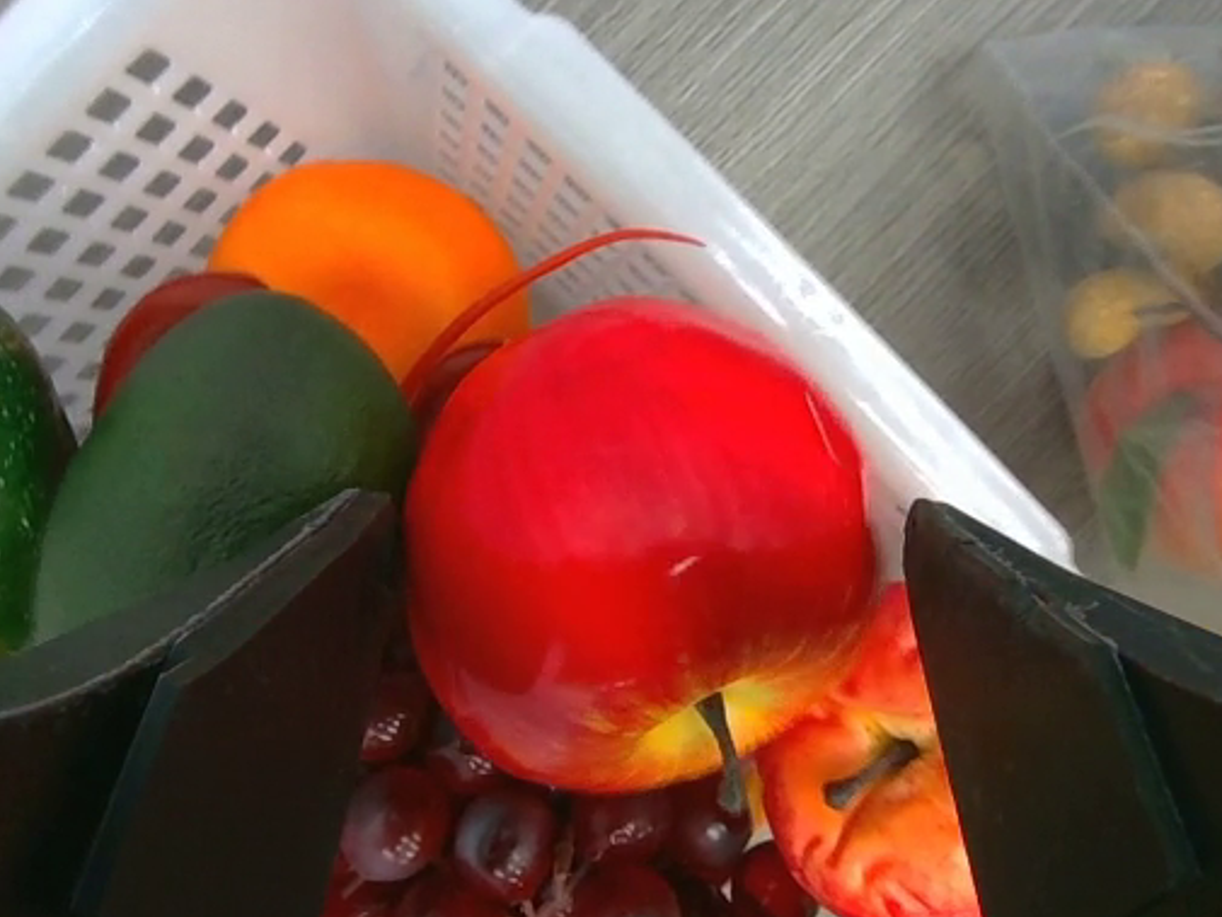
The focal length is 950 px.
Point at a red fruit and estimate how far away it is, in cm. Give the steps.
Position in the image: (395, 814)
Edge pixels: (396, 768), (396, 879)
Apparent size = 879 - 768 = 111 px
Physical size ~ 2.0 cm
Depth = focal length * physical size / apparent size = 950 * 2.0 / 111 = 17.1 cm
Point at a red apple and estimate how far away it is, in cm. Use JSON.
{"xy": [857, 797], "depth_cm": 16.6}
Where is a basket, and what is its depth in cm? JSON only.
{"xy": [262, 10], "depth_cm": 17.6}
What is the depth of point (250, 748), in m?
0.095
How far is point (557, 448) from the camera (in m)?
0.131
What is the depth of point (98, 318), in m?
0.216
